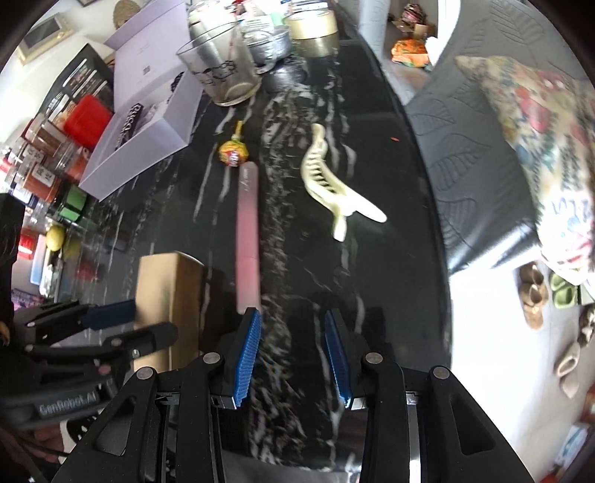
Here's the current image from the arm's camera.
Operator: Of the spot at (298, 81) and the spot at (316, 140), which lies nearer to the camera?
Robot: the spot at (316, 140)
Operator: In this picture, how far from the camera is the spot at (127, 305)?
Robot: 147 millimeters
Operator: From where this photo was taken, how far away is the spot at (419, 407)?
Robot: 60 millimeters
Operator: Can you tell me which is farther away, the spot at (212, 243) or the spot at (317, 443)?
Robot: the spot at (212, 243)
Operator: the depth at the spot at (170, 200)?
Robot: 231 millimeters
